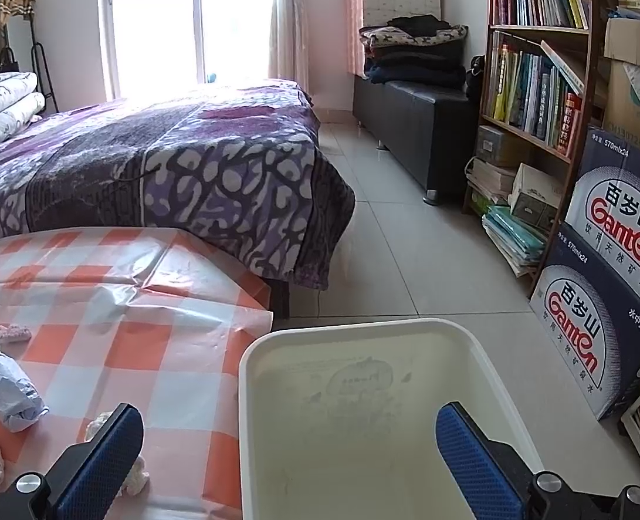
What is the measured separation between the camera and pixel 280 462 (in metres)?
0.42

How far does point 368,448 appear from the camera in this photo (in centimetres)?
43.8

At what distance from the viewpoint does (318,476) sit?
1.391ft

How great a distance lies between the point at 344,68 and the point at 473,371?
243.6 cm

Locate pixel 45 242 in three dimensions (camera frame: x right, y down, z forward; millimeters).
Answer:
(-438, -44, 461)

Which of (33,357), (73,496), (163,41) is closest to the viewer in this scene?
(73,496)

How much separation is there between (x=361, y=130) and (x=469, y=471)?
7.774ft

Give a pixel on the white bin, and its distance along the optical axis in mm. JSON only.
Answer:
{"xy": [374, 453], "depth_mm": 443}

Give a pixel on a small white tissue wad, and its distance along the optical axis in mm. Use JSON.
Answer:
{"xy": [136, 484], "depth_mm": 179}

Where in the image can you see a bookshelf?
(538, 42)

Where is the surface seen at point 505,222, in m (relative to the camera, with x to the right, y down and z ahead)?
(0.486, -0.110, 0.857)

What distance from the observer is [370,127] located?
1962 mm

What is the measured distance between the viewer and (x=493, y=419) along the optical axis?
0.890 ft

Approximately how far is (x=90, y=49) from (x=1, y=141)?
124.6 centimetres

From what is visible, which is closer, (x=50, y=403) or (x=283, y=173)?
(x=50, y=403)

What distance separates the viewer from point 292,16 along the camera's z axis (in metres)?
1.99

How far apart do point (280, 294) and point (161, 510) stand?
522 millimetres

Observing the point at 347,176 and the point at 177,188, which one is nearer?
the point at 177,188

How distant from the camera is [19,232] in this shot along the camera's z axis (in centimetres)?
52.3

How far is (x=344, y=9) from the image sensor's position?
203.0 cm
